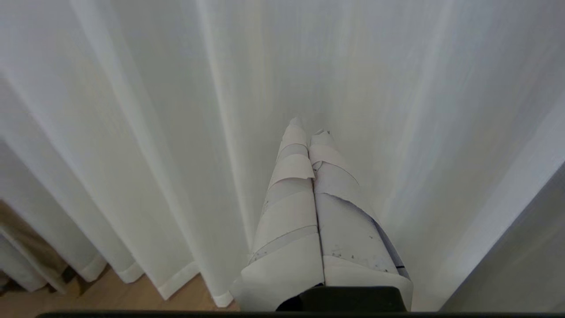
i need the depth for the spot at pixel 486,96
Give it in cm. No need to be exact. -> 37 cm
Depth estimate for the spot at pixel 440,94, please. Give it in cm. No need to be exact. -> 40 cm
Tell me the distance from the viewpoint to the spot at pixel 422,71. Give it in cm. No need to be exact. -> 39 cm
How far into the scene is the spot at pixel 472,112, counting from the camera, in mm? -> 391 mm
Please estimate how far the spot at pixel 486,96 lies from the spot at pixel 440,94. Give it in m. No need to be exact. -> 0.05 m
